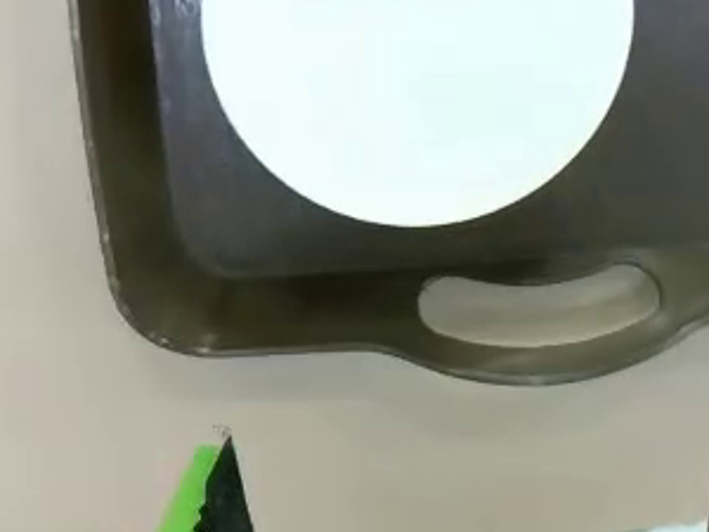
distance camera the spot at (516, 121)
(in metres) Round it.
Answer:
0.22 m
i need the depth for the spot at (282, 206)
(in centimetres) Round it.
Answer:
29 cm
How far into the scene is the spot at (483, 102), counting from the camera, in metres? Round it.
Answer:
0.22 m
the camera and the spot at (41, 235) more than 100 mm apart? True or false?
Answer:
True
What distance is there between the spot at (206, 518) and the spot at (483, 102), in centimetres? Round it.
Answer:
14 cm
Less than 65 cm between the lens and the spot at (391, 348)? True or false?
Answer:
True
